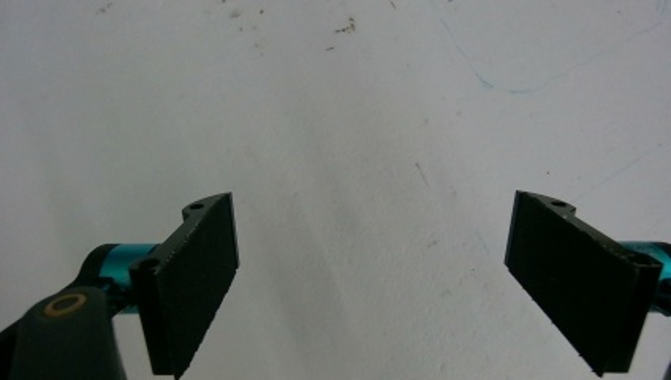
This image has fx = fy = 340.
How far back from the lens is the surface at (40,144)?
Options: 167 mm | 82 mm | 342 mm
167 mm
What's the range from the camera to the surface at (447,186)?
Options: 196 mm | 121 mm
196 mm
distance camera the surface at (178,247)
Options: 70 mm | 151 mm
70 mm
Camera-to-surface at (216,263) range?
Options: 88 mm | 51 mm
88 mm
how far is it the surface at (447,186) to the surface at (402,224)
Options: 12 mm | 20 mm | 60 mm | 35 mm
35 mm
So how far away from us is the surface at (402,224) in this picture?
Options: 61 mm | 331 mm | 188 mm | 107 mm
188 mm
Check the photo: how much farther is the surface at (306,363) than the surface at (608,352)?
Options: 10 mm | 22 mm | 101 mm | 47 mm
101 mm
